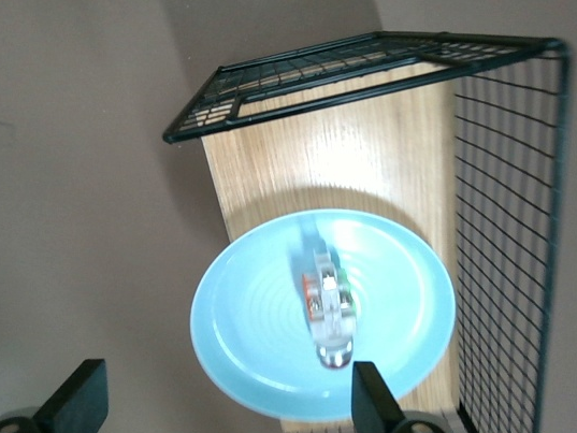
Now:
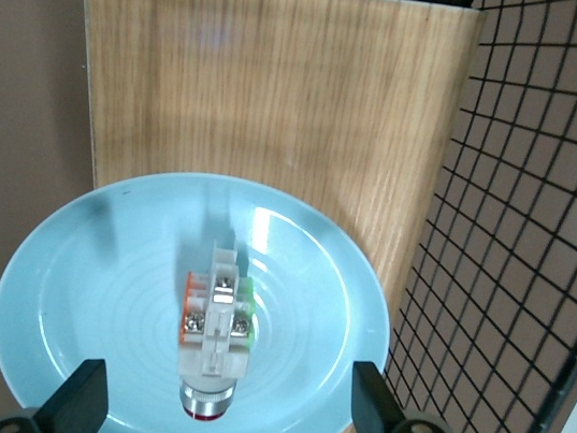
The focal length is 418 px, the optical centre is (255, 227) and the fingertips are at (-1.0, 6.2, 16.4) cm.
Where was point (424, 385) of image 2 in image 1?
[485, 311]
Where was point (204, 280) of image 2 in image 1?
[314, 277]
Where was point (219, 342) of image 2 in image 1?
[334, 313]
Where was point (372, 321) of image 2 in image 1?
[438, 275]
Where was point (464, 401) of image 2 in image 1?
[508, 313]
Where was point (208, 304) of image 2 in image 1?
[321, 291]
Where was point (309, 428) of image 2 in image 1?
[416, 362]
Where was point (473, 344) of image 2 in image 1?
[503, 275]
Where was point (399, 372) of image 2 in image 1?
[469, 307]
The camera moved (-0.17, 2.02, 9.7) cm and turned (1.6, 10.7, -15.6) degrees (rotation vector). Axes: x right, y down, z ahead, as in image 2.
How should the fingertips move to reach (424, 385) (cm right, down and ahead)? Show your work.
In image 1: (485, 311)
Lens distortion: small
Without the rotation = (485, 311) rotated by (-1.6, -10.7, 15.6) degrees = (364, 361)
Disparity in x = 364 - 424 = -60 px
Pixels from centre = 364 - 255 = 109 px
Depth = (focal length * move right - pixels from centre * move ahead) / disparity = (418 * (-0.17) - 109 * 9.7) / (-60) = (-71.06 - 1057.3) / (-60) = -1128.36 / (-60) = 18.8 cm
Right of the camera = (x - centre x) * depth / focal length = (424 - 255) * 18.8 / 418 = 7.6 cm
Down from the camera = (y - centre y) * depth / focal length = (385 - 227) * 18.8 / 418 = 7.1 cm
From the fingertips = (right, down, depth) - fingertips = (7.6, 7.1, 18.8) - (-1.0, 6.2, 16.4) = (8.6, 0.9, 2.4) cm
Between the fingers? no
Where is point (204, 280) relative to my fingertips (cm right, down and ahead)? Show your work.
In image 1: (314, 277)
Lens distortion: small
Without the rotation = (314, 277) rotated by (-1.6, -10.7, 15.6) degrees = (219, 292)
Disparity in x = 219 - 204 = 15 px
Pixels from centre = 219 - 255 = -36 px
Depth = (focal length * move right - pixels from centre * move ahead) / disparity = (418 * (-0.17) - (-36) * 9.7) / 15 = (-71.06 - (-349.2)) / 15 = 278.14 / 15 = 18.5 cm
Right of the camera = (x - centre x) * depth / focal length = (204 - 255) * 18.5 / 418 = -2.3 cm
Down from the camera = (y - centre y) * depth / focal length = (280 - 227) * 18.5 / 418 = 2.3 cm
From the fingertips = (right, down, depth) - fingertips = (-2.3, 2.3, 18.5) - (-1.0, 6.2, 16.4) = (-1.3, -3.9, 2.1) cm
Between the fingers? no
